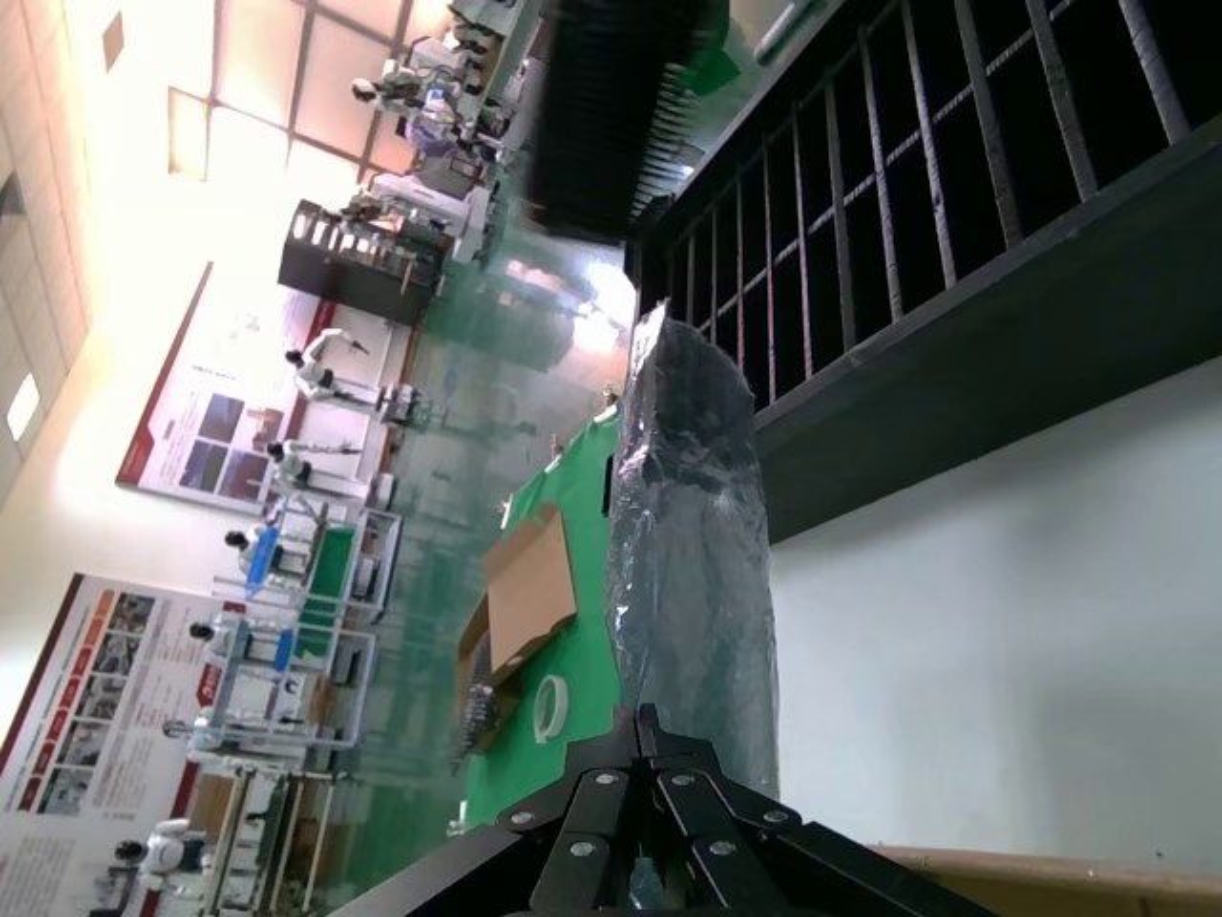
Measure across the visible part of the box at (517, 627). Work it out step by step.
True span ~ 32.1 cm
Opposite edges: (496, 694), (556, 507)
Span in pixels = sqrt((556 - 496)**2 + (694 - 507)**2) = 196 px
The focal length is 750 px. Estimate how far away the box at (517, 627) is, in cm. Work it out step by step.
Depth = focal length * true span / span in pixels = 750 * 32.1 / 196 = 122.8 cm
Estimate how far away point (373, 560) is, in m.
6.660
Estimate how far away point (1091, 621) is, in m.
0.421
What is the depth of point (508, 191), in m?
6.318
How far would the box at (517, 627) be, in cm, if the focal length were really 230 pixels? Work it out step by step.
Depth = focal length * true span / span in pixels = 230 * 32.1 / 196 = 37.7 cm
